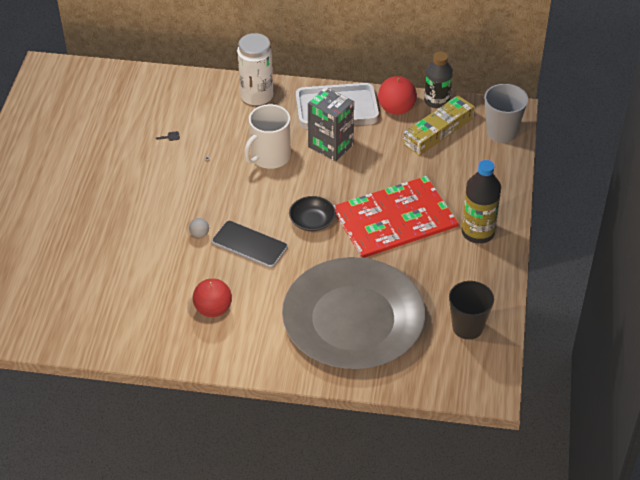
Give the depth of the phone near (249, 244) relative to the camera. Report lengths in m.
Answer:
Around 2.63 metres
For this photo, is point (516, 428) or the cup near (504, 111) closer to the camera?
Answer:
Point (516, 428)
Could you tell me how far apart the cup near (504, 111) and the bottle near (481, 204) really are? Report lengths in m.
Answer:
Around 0.37 metres
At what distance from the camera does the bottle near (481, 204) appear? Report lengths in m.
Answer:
Around 2.55 metres
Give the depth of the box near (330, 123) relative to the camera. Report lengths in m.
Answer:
Around 2.72 metres
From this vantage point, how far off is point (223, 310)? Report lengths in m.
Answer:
Around 2.48 metres
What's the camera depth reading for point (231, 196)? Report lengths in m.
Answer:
Around 2.72 metres
